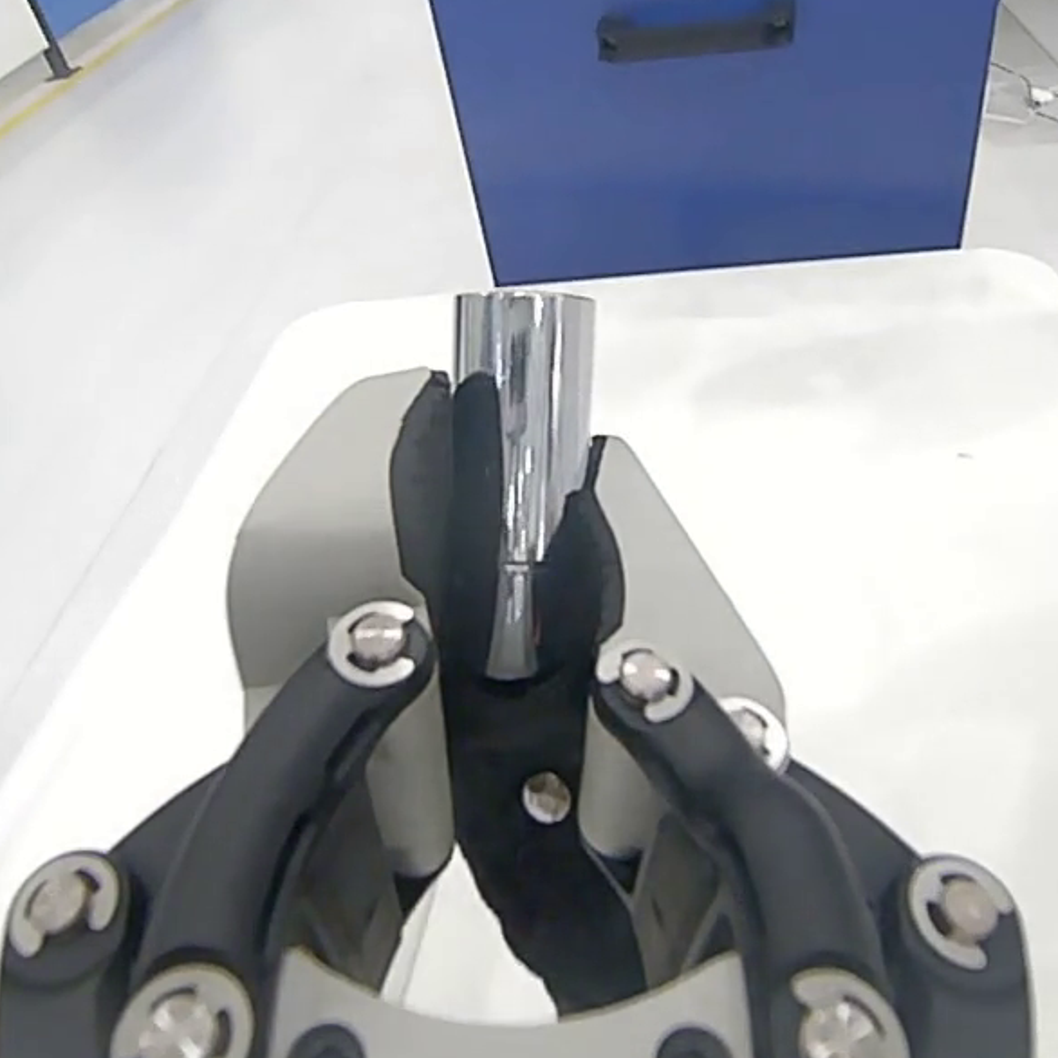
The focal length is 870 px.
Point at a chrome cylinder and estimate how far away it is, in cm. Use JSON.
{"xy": [528, 343], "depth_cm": 12.1}
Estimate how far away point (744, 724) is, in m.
0.088
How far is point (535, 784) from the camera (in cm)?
11.2
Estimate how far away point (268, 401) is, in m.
0.653
